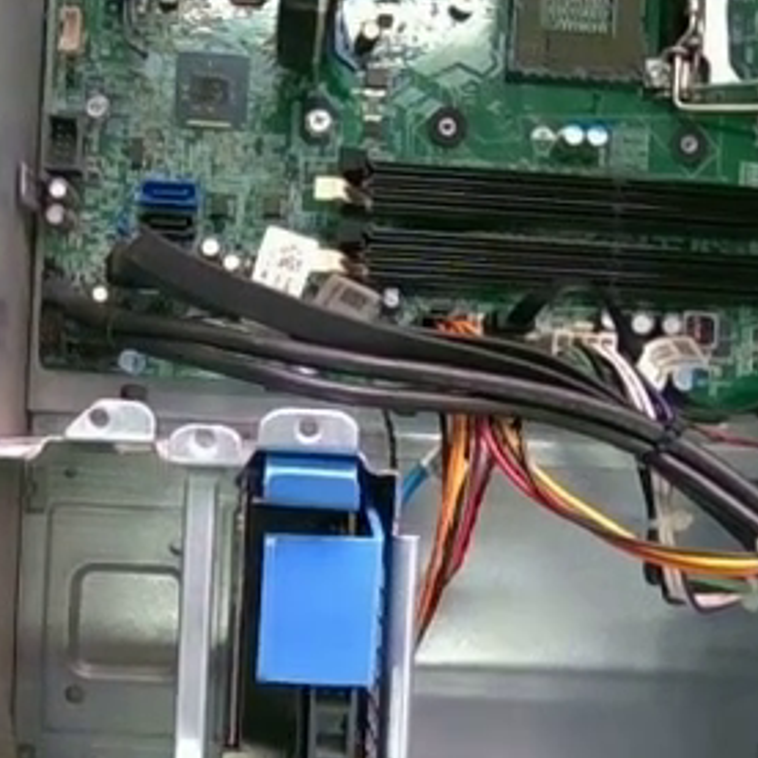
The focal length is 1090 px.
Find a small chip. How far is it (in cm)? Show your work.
Location: (210, 81)
Endpoints: (177, 90), (248, 90)
Apparent size = 248 - 177 = 71 px
Real size ≈ 2.1 cm
Distance from the camera = focal length · real size / apparent size = 1090 · 2.1 / 71 = 32.2 cm
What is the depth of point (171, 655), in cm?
34.4
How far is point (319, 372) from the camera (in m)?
0.260
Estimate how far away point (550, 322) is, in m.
0.323
